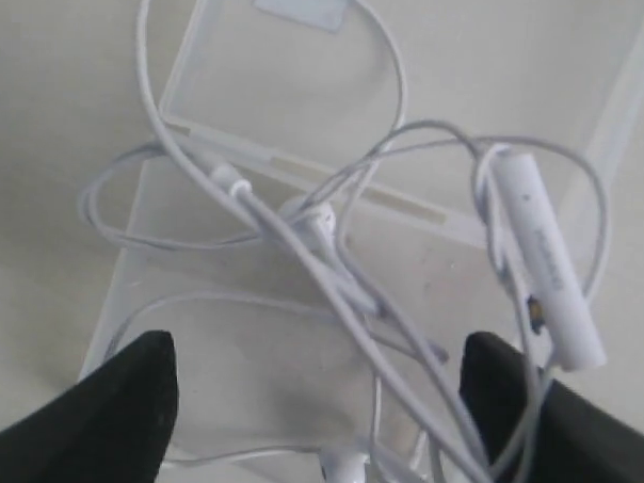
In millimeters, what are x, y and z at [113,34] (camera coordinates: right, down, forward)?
(-62, -62, 155)

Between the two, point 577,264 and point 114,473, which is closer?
point 114,473

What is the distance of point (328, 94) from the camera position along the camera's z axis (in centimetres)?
14.7

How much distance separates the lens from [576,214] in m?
0.141

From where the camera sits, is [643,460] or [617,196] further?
[617,196]

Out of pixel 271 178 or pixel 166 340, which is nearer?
pixel 166 340

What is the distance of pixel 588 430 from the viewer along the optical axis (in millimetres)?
80

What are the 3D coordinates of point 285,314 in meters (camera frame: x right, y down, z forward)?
(-0.011, 0.021, 0.157)

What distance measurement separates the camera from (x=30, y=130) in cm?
16.2

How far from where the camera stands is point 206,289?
0.159m

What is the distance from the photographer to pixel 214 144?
0.153m

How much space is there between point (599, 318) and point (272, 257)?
9.1 centimetres

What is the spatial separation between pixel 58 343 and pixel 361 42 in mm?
132

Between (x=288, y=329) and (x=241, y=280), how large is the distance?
20 millimetres

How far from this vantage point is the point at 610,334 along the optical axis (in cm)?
14.4

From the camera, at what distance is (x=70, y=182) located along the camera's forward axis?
0.162 meters

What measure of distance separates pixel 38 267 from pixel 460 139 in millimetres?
134

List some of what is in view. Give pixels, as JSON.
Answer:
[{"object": "clear plastic case", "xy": [245, 85]}]
